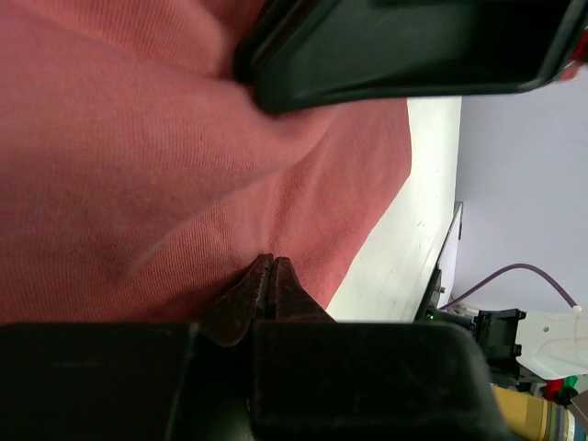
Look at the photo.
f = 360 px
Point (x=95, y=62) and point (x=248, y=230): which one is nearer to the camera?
Of point (x=95, y=62) and point (x=248, y=230), the one in front from the camera's view is point (x=95, y=62).
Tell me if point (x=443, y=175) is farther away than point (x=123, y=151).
yep
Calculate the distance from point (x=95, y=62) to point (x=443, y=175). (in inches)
Point (x=443, y=175) lies at a distance from point (x=95, y=62) of about 19.8 inches.
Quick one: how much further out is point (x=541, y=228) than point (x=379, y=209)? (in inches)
Point (x=541, y=228) sits deeper in the scene than point (x=379, y=209), by 16.0 inches.
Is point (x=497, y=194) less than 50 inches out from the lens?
yep
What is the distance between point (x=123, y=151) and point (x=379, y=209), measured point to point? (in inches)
Between point (x=123, y=151) and point (x=379, y=209), the distance is 7.7 inches.
